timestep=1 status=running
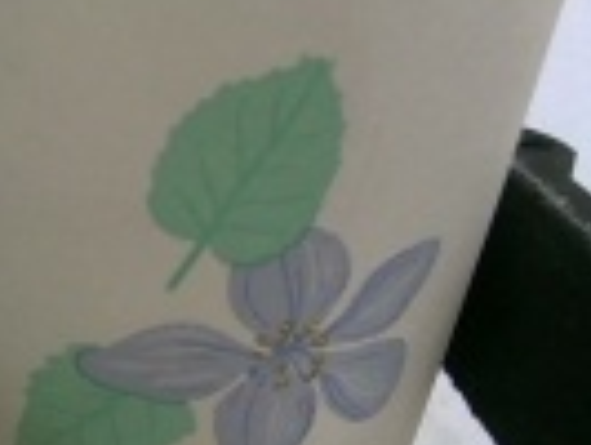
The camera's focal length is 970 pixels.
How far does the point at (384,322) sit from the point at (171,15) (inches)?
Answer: 1.3
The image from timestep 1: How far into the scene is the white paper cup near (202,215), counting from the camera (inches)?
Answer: 2.6
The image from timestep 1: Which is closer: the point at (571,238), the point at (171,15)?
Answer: point at (171,15)
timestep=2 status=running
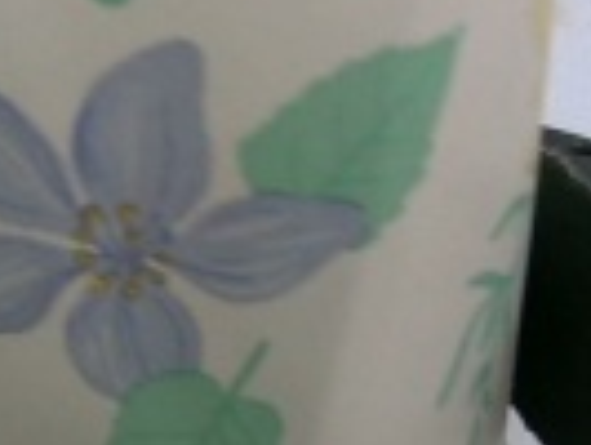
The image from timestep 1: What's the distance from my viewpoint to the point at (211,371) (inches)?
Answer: 2.9
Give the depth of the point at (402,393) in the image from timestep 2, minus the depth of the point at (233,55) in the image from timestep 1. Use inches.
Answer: 0.8
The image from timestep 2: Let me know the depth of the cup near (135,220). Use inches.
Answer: 2.8
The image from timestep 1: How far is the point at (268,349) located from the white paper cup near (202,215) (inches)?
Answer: 0.5
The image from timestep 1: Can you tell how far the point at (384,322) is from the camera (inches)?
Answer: 3.1
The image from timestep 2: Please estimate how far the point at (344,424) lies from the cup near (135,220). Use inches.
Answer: 1.0
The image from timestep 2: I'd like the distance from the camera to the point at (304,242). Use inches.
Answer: 2.9
